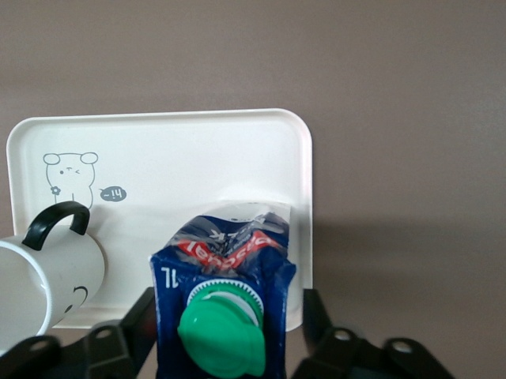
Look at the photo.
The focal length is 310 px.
Relative to the gripper, how far over to the left or right is the milk seen at 224,296, in meters? Answer "n/a" if you can't see it.
Left 0.001 m

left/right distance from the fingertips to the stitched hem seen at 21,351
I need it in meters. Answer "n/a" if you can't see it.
n/a

